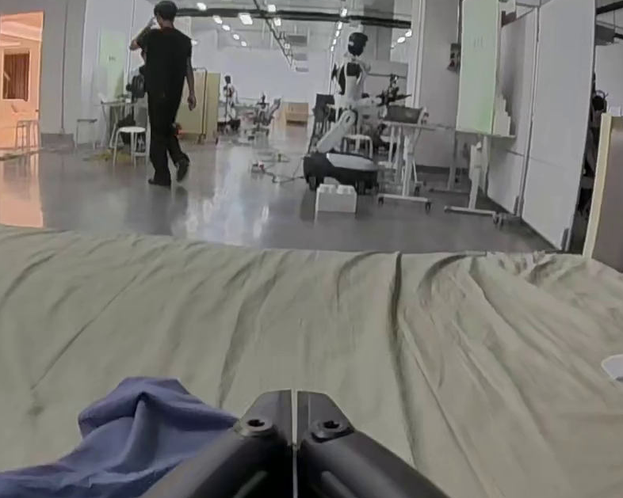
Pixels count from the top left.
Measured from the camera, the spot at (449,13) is 5.30 meters away.
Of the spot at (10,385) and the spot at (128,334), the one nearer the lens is the spot at (10,385).
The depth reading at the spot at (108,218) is 3.07 meters.
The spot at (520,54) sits 3.32 meters from the camera.
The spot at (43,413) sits 0.40 meters from the camera.
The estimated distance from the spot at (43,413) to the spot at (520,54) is 4.00 meters.
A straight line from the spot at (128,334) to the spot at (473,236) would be 2.91 meters long.
